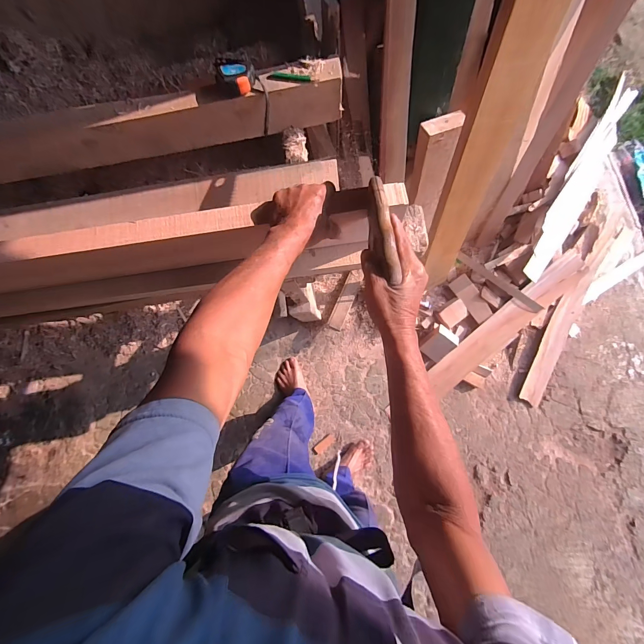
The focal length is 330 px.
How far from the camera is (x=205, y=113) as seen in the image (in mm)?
763

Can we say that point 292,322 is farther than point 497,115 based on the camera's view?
Yes

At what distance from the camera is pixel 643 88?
4.950 ft

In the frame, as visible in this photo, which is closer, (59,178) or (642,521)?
(59,178)

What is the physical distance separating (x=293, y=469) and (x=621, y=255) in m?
1.565

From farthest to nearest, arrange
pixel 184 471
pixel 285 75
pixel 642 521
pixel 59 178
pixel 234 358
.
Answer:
1. pixel 642 521
2. pixel 59 178
3. pixel 285 75
4. pixel 234 358
5. pixel 184 471

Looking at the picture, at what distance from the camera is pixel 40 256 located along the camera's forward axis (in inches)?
20.72

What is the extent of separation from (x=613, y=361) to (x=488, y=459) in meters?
0.620

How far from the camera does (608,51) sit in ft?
5.353

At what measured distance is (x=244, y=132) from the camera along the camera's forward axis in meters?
0.801

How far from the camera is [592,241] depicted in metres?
1.288

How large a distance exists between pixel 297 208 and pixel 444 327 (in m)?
0.944

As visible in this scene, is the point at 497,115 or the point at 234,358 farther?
the point at 497,115

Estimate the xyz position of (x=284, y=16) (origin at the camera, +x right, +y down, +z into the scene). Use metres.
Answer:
(-0.086, -0.704, 0.761)

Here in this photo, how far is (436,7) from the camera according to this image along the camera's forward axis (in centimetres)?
70.3

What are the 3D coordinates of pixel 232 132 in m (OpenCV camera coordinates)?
(-0.217, -0.457, 0.800)

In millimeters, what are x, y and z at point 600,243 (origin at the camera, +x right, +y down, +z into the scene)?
(1086, -308, 1291)

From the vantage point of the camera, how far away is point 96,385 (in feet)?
4.439

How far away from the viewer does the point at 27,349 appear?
4.141 ft

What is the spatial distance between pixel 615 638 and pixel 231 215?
184.8cm

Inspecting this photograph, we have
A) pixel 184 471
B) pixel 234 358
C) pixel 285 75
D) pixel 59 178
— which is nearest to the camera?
pixel 184 471

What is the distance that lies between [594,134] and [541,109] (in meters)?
0.727

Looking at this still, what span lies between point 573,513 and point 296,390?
3.692 feet
